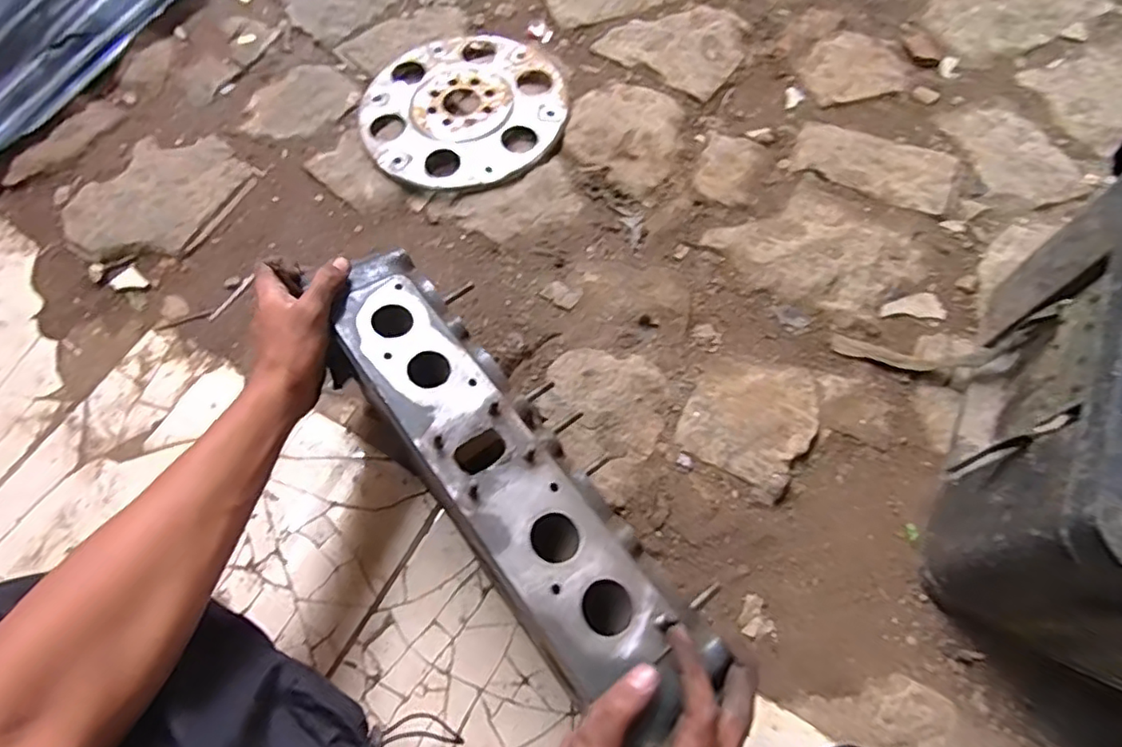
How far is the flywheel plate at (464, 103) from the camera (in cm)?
82.0
